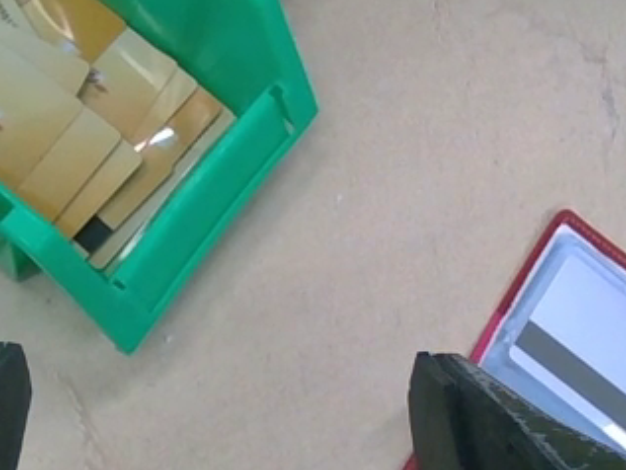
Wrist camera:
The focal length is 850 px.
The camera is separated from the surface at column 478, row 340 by 0.360 m.
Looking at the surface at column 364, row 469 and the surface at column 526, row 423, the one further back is the surface at column 364, row 469.
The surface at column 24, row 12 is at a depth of 0.326 m.
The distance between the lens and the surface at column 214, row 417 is 0.319 m.
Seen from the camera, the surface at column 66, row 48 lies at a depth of 0.327 m.
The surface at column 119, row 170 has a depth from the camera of 0.316 m.
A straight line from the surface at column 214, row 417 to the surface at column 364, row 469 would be 0.062 m long.
